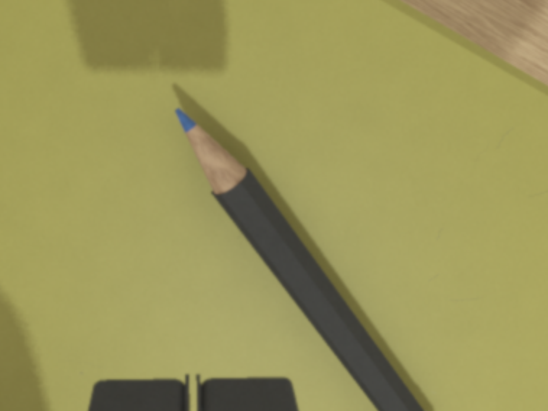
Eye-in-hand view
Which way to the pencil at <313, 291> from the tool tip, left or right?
right
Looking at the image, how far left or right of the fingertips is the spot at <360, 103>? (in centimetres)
right 3.8
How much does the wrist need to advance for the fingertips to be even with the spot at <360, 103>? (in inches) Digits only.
2.2
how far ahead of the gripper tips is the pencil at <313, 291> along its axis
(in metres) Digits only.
0.047
